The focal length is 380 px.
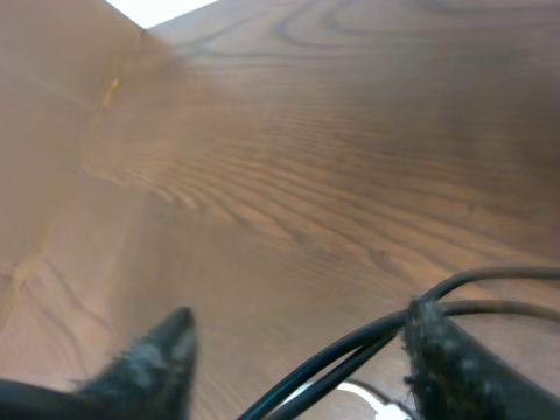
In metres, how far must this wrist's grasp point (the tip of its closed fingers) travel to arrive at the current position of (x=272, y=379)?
0.231

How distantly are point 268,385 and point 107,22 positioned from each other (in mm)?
830

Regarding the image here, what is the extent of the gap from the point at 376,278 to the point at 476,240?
7.3cm

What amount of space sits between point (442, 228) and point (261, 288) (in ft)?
0.546

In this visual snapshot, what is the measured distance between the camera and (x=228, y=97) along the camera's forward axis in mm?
504

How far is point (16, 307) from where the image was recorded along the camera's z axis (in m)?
0.754

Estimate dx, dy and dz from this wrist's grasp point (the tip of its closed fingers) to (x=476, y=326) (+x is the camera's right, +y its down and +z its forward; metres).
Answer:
(0.114, 0.035, 0.125)

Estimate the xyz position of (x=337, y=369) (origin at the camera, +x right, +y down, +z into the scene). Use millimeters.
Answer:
(42, 114, 269)

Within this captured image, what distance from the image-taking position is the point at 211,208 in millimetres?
439

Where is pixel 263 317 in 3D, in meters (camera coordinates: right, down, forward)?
(-0.014, 0.094, 0.331)

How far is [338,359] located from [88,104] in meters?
0.787

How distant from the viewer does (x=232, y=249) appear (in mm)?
390

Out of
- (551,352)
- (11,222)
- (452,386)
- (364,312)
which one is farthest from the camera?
(11,222)

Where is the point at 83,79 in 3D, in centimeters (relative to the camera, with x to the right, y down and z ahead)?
(-41.4, -27.5, 80.8)

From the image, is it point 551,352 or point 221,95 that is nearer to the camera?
point 551,352

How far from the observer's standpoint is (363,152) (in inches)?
12.66

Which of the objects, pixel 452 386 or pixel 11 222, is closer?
pixel 452 386

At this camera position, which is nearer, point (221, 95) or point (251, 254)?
point (251, 254)

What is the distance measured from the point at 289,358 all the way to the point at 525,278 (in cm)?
17.7

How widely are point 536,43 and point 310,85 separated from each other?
0.206 meters

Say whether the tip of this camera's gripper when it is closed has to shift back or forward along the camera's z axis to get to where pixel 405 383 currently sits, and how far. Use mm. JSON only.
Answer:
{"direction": "forward", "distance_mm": 140}

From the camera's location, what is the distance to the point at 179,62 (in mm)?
660

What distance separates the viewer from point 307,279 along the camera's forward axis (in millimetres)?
314

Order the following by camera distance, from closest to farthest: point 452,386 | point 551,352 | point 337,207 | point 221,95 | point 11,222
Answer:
point 452,386 < point 551,352 < point 337,207 < point 221,95 < point 11,222

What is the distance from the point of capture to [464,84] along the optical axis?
280 mm

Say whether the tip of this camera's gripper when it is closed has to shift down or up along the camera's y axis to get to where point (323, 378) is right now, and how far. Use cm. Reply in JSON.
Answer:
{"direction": "down", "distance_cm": 8.8}

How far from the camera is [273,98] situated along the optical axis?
437 mm
